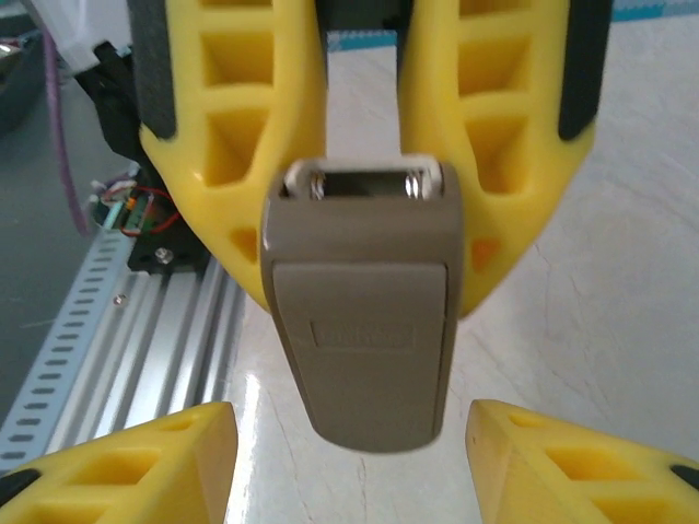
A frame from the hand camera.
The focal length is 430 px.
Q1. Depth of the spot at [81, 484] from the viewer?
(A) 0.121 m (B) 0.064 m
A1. B

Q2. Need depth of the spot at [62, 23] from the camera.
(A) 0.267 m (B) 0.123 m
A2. A

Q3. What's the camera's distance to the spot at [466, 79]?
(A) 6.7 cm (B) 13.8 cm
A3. A

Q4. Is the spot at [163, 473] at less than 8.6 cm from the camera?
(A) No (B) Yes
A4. B

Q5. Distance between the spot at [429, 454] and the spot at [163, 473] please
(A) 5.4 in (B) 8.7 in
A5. B

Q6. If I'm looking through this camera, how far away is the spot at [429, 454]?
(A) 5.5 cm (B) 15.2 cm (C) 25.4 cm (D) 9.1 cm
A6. C

